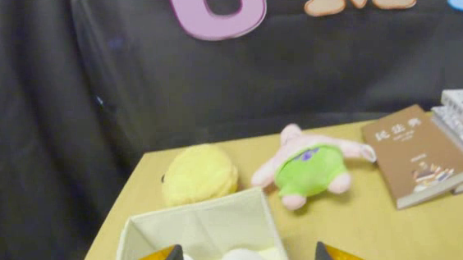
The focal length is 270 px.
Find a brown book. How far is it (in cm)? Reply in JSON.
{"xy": [416, 155], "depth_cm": 49.5}
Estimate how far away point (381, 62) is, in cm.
75.1
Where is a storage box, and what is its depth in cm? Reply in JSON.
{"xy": [214, 222], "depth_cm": 36.1}
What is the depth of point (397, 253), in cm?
37.6
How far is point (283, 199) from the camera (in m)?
0.48
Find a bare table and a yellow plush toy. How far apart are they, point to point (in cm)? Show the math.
Bare table: at (461, 237), depth ~ 35.3 cm
Yellow plush toy: at (199, 174), depth ~ 51.0 cm
Gap in the image plane ~ 49.9 cm
Depth gap = 51.0 - 35.3 = 15.7 cm
Straight-line distance = sqrt(gap in the image plane**2 + depth gap**2) = sqrt(49.9**2 + 15.7**2) = 52.3 cm
